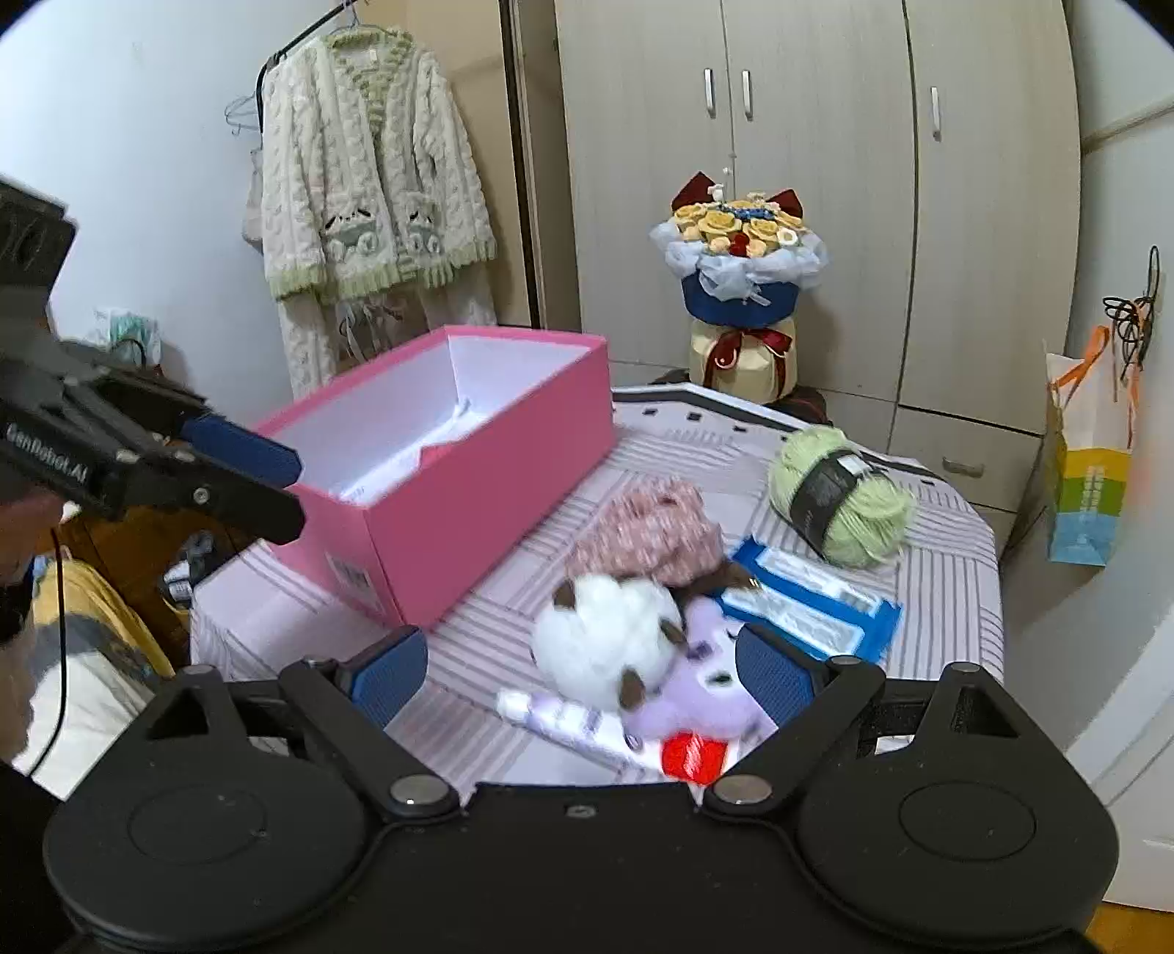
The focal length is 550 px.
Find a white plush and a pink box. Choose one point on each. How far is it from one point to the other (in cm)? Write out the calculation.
White plush: at (585, 647), depth: about 27.5 cm
Pink box: at (532, 415), depth: about 40.3 cm
Offset across the image: about 14.6 cm
Depth offset = 40.3 - 27.5 = 12.8 cm
Distance = sqrt(offset across the image^2 + depth offset^2) = sqrt(14.6^2 + 12.8^2) = 19.4 cm
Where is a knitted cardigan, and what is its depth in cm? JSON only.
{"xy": [373, 200], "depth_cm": 98.3}
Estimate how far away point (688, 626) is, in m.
0.308
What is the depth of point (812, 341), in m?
0.991
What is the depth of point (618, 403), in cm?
67.1
